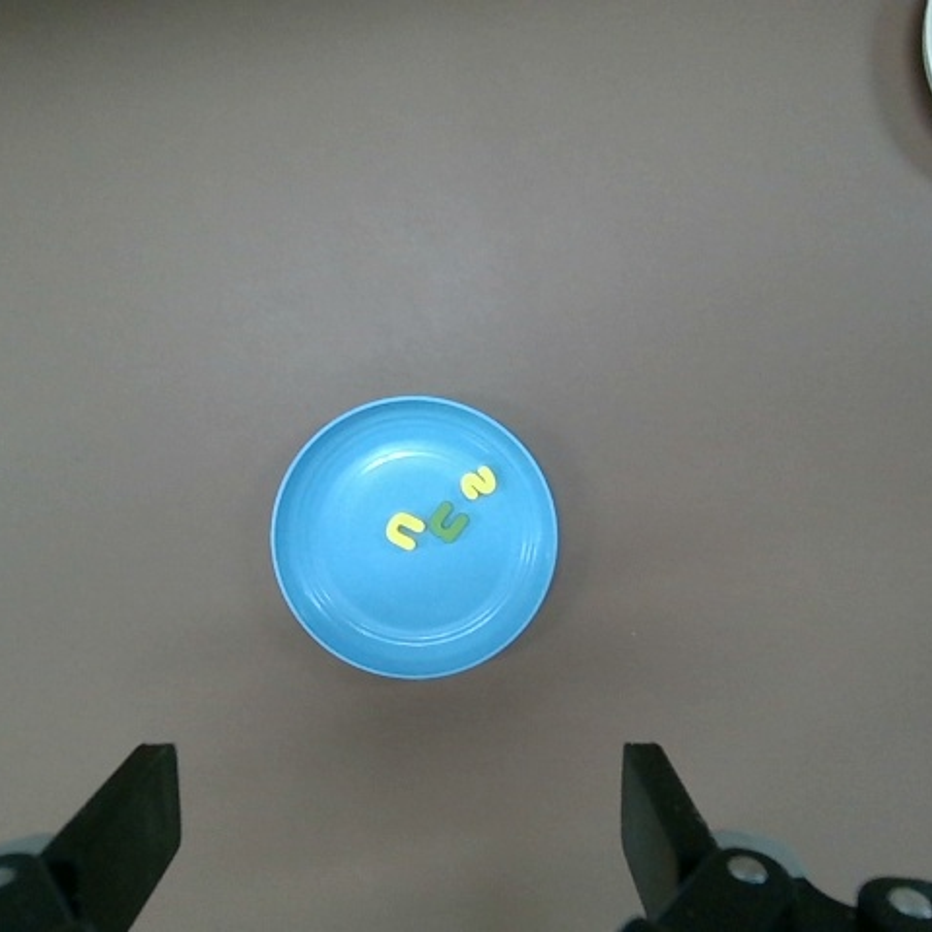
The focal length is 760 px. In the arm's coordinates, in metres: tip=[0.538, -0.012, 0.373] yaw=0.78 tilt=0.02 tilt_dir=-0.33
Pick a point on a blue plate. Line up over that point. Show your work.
Blue plate: at (412, 515)
Where the gripper would land: (432, 506)
Gap right in the image ~ -0.014 m
Gap up in the image ~ -0.006 m
Image right, in the arm's axes = (cos(yaw), sin(yaw)) = (cos(0.78), sin(0.78)) = (0.711, 0.703)
Image up, in the arm's axes = (-sin(yaw), cos(yaw)) = (-0.703, 0.711)
Move = gap right * image right + gap up * image up = -0.014 * (0.711, 0.703) + (-0.006) * (-0.703, 0.711) = (-0.006, -0.014) m
Goal = tip + move = (0.538, -0.012) + (-0.006, -0.014) = (0.532, -0.026) m
Length of the move = sqrt((-0.006)**2 + (-0.014)**2) = 0.015 m
Lined up before the move (within 0.02 m)? 0.015 < 0.02, so yes
